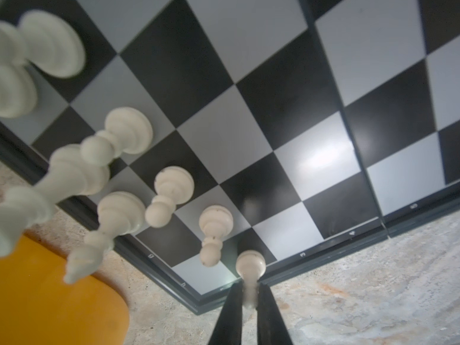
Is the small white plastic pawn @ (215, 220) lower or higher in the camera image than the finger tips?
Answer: higher
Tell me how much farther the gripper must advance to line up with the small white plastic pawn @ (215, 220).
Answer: 10 mm
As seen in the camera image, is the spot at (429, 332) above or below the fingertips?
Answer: below
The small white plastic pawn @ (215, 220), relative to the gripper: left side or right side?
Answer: left
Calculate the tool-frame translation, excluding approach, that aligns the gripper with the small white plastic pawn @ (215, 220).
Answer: left: 13 mm; up: 33 mm
